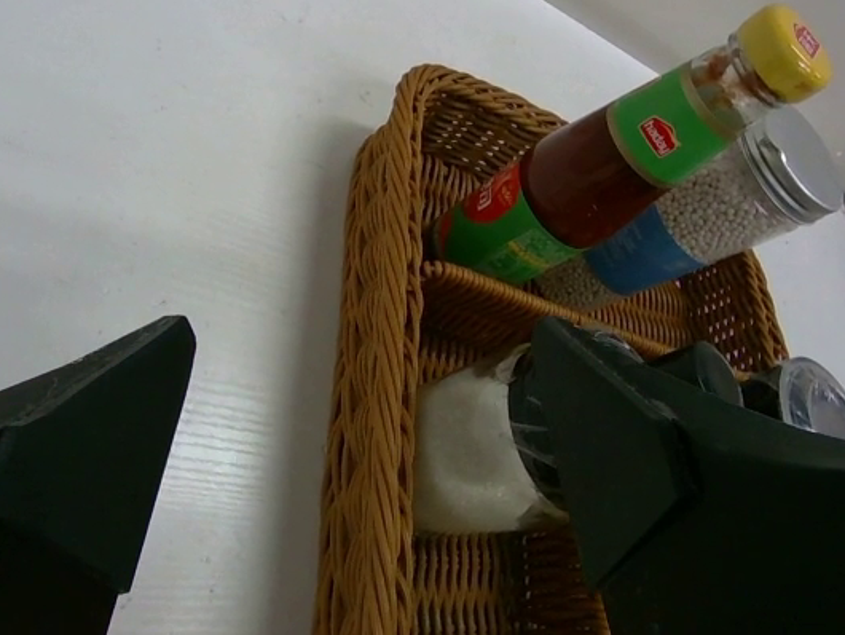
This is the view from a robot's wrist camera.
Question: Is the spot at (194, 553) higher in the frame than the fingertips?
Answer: no

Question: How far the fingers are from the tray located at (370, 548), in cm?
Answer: 9.5 centimeters

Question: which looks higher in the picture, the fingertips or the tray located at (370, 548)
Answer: the fingertips

